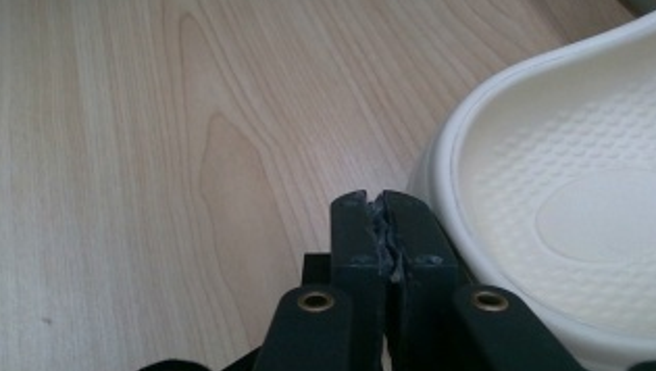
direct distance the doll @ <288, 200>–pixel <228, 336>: Doll not visible.
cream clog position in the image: <629, 207>
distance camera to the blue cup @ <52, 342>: No blue cup in this image.
